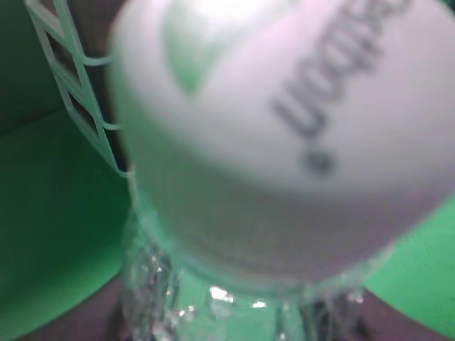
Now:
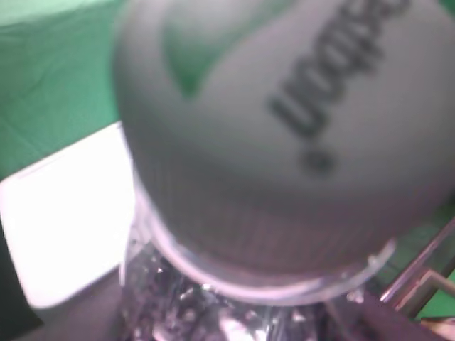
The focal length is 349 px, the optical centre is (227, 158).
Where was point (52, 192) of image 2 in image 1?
out of view
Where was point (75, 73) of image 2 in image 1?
out of view
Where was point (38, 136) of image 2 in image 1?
out of view
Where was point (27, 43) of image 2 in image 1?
out of view
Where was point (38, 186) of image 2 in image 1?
out of view
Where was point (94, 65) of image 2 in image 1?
out of view
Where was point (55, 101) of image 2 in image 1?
out of view
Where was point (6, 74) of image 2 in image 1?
out of view
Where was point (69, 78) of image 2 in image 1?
out of view
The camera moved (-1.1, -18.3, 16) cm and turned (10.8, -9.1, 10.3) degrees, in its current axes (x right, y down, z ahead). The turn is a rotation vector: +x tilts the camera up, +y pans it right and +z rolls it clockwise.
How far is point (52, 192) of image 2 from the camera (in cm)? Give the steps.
Match in image 1: out of view, so can't triangulate
Depth by eye ~ 34.7 cm
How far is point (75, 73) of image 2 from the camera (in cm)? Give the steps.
Match in image 1: out of view, so can't triangulate
Depth by eye ~ 41.4 cm
